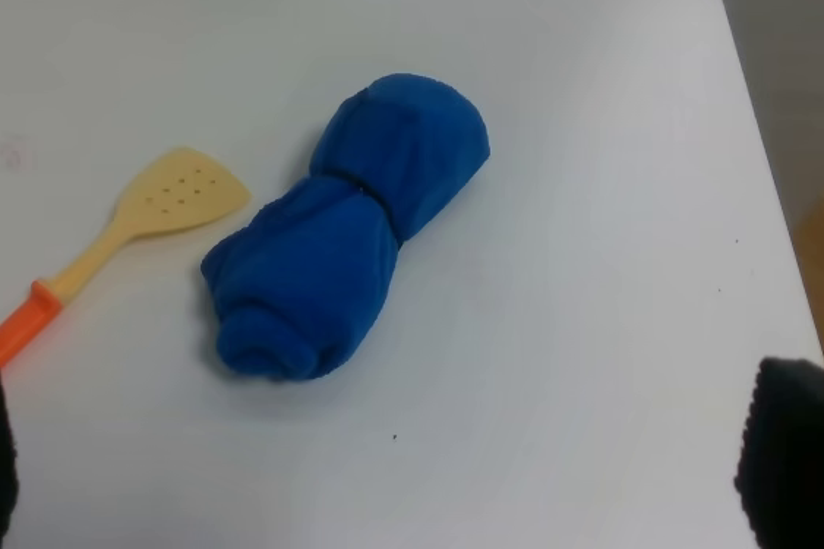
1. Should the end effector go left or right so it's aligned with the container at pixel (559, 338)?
Not found
